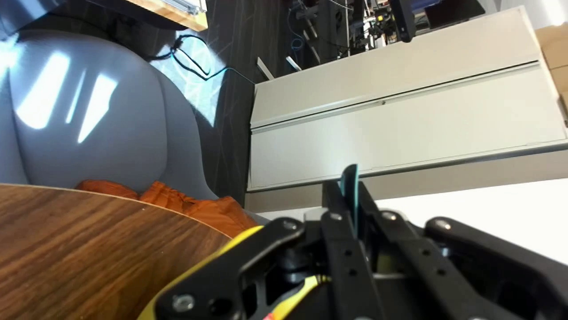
Now find how far the point at x=459, y=207 is from the scoop handle at x=350, y=176. I need it in cm. -> 173
Let me know the depth of the point at x=459, y=207. I need it in cm. -> 165
The scoop handle at x=350, y=176 — depth in cm? -> 16
The point at x=502, y=60: less than 300 centimetres from camera? (Y/N) -> Y.
Please report the distance between the lens and the point at x=333, y=115. I need it in cm. -> 225
I'd like the distance from the camera to the point at x=418, y=117. I need it in cm. -> 201
From this vantage point, how far off is the point at x=192, y=161 in cm? -> 116
